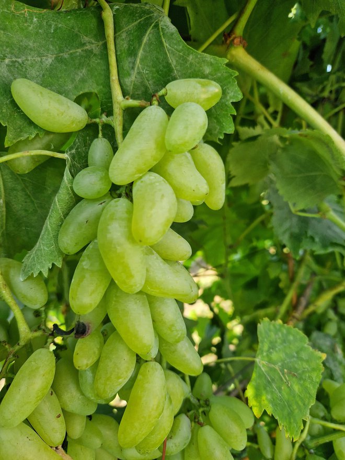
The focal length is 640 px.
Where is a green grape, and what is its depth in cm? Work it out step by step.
Pixel: (122, 246)
Edge pixels: (112, 200), (131, 292)
Apparent span = sqrt((131 - 112)^2 + (292 - 200)^2) = 94 px
Real span ≈ 3.7 cm
Depth = focal length * real span / apparent span = 640 * 3.7 / 94 = 25.2 cm
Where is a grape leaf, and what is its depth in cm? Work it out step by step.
Pixel: (284, 376)
Edge pixels: (279, 321), (289, 436)
Apparent span = sqrt((289 - 279)^2 + (436 - 321)^2) = 115 px
Real span ≈ 6.0 cm
Depth = focal length * real span / apparent span = 640 * 6.0 / 115 = 33.4 cm
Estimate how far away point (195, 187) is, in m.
0.268
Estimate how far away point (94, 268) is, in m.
0.262
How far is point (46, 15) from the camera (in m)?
0.307
